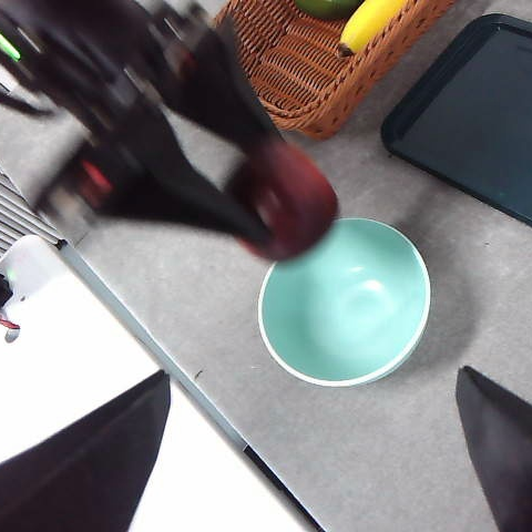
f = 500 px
Q1. Fingertips to the basket at 306,68, what's the distance, in inches? A rough figure will do.
A1. 18

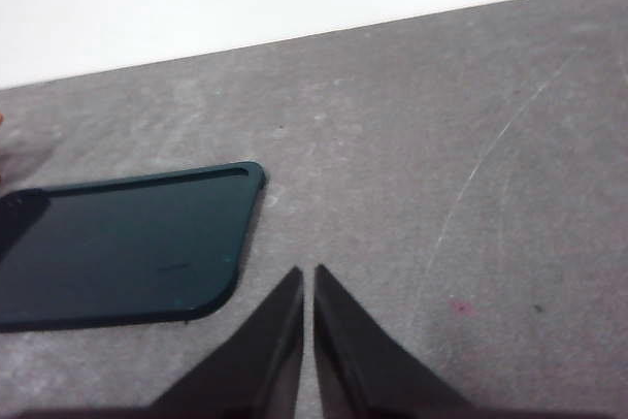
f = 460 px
Q2. Fingertips to the flat dark tray at 111,244, what's the distance, in inches? A rough figure will do.
A2. 11

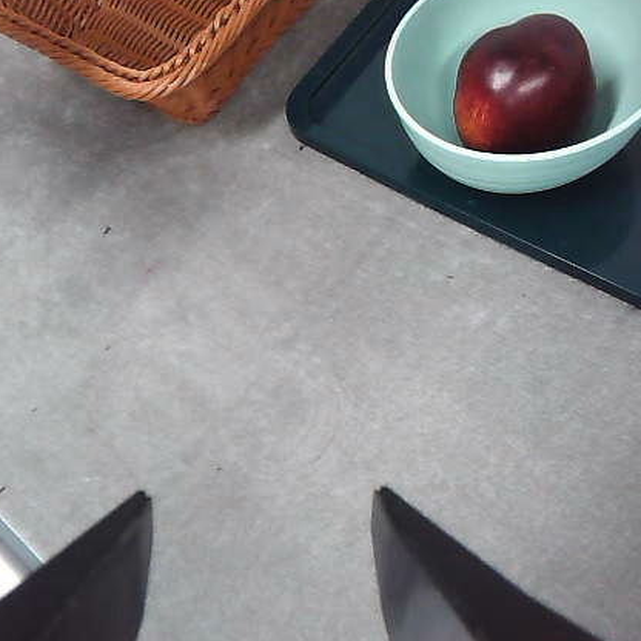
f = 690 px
Q3. Fingertips to the plum at 526,80, what's the distance, in inches? A rough figure will do.
A3. 10

